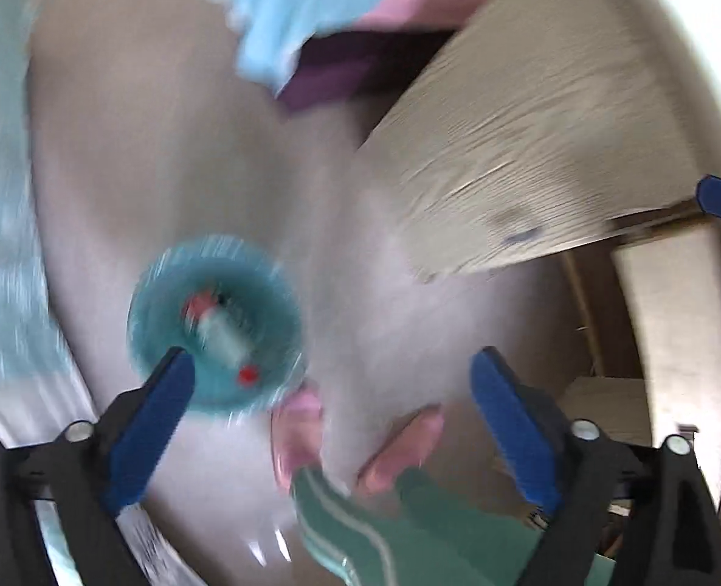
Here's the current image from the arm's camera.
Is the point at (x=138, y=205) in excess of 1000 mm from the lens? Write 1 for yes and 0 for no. 0
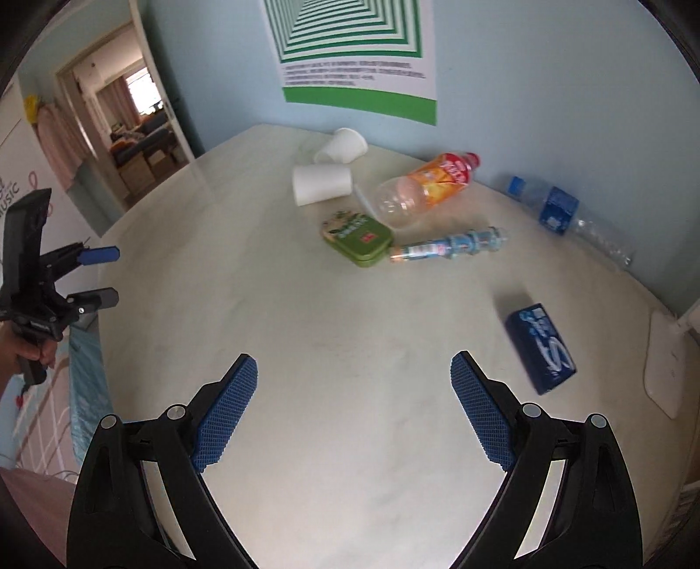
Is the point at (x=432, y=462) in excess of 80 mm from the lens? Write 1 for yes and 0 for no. 1
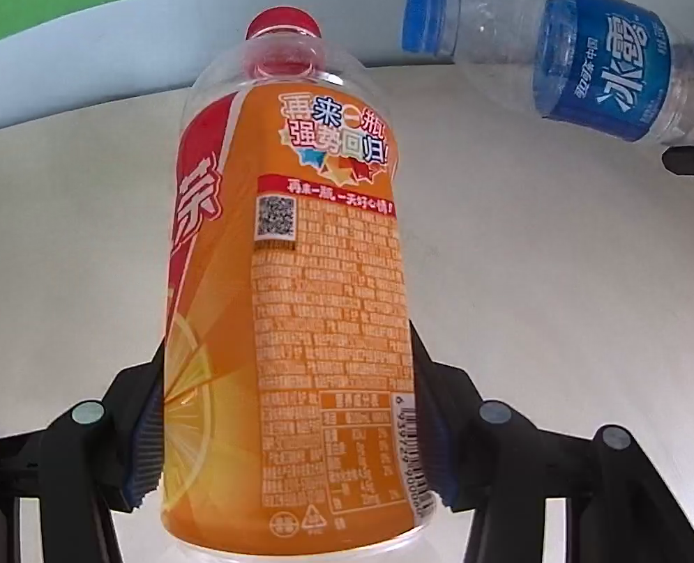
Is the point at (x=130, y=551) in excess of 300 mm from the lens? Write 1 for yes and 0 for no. 0
